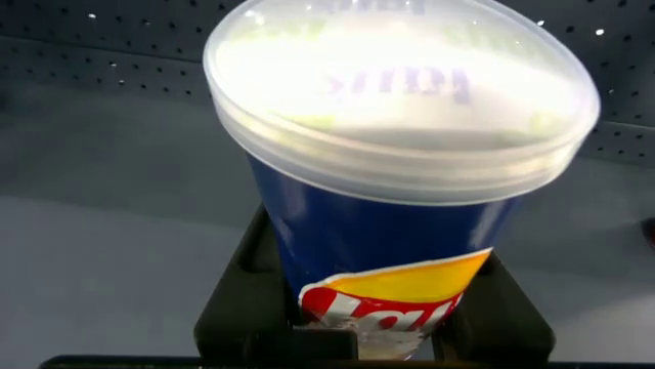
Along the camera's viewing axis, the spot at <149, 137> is 349 mm out.
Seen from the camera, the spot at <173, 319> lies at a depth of 232 mm.
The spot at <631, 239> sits 339 mm from the camera.
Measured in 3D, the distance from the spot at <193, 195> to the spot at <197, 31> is 166 mm.
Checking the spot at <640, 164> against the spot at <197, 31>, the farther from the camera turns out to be the spot at <640, 164>.
